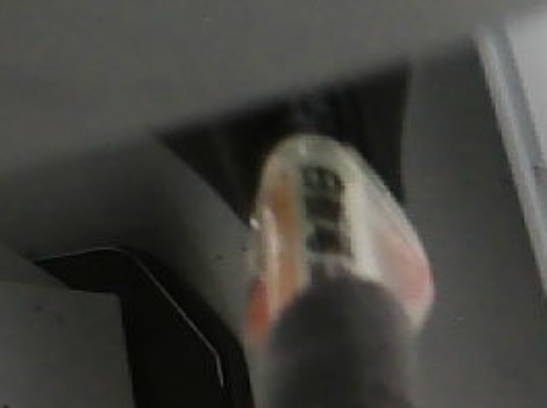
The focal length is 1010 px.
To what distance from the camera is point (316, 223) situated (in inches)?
5.78

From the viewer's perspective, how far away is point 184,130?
0.174 meters

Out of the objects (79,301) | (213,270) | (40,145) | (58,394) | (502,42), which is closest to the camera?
(40,145)

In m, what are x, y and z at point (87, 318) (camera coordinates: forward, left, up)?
(0.869, 0.158, -0.098)

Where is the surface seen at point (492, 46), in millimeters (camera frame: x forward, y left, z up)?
(451, -97, 70)

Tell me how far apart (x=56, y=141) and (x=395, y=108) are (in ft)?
0.193

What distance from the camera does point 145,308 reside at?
100.0cm

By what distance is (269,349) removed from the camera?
133mm

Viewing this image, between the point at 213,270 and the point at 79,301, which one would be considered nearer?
the point at 79,301

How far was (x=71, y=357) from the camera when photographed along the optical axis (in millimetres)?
816

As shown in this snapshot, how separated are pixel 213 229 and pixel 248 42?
1031mm

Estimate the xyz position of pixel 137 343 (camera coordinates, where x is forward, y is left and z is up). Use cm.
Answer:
(97.4, 13.0, -13.4)

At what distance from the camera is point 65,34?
0.452 ft

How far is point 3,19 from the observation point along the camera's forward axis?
0.134 m

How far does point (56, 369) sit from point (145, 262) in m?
0.304

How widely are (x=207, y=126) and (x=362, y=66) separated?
0.029 metres

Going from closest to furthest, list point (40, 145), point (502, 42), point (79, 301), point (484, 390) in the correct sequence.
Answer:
point (40, 145) → point (502, 42) → point (79, 301) → point (484, 390)

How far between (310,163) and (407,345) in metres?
0.034

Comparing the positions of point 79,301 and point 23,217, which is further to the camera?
point 23,217

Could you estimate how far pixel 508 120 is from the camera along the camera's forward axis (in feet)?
1.440

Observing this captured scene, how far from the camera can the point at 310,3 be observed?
0.141 metres

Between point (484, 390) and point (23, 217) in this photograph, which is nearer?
point (484, 390)
